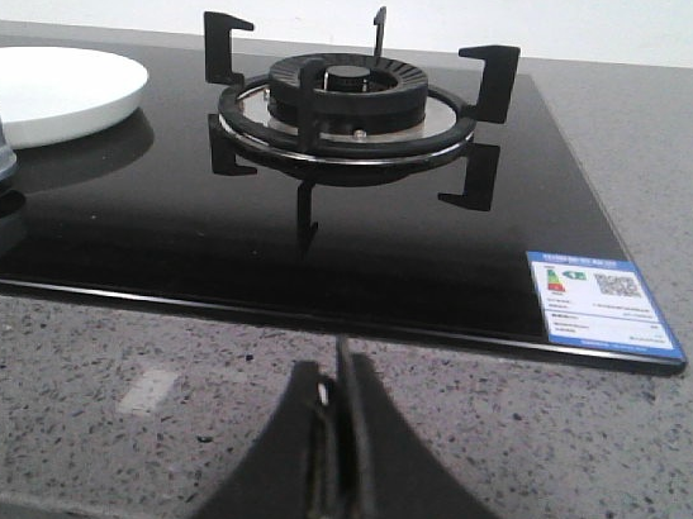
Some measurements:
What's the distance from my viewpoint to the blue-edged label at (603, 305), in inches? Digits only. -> 10.0
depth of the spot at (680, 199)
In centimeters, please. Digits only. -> 36.7
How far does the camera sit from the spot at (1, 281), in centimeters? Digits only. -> 24.6
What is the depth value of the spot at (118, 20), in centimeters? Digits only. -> 69.3
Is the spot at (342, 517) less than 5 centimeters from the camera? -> no
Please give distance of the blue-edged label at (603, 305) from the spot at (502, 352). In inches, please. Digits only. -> 2.1
